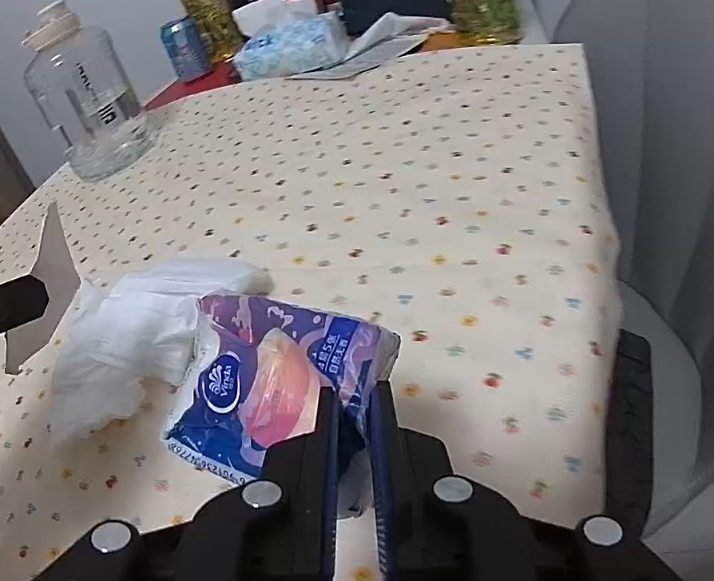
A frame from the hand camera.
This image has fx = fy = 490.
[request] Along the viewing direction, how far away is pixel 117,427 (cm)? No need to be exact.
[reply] 25 cm.
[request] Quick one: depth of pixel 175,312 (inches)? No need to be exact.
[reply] 10 in.
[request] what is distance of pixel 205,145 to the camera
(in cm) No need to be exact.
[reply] 51 cm.
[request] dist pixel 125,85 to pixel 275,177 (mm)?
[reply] 287 mm.
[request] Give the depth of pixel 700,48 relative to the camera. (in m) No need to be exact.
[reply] 0.38 m.
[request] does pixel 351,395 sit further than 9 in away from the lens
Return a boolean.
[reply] False
